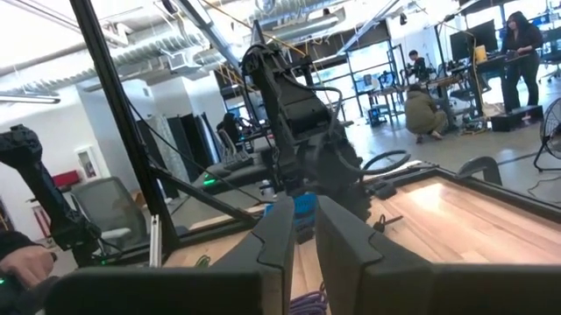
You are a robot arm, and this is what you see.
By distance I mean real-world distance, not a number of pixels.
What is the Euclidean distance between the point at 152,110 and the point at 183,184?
506 cm
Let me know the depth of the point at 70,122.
473 cm
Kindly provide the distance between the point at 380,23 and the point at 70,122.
558 cm
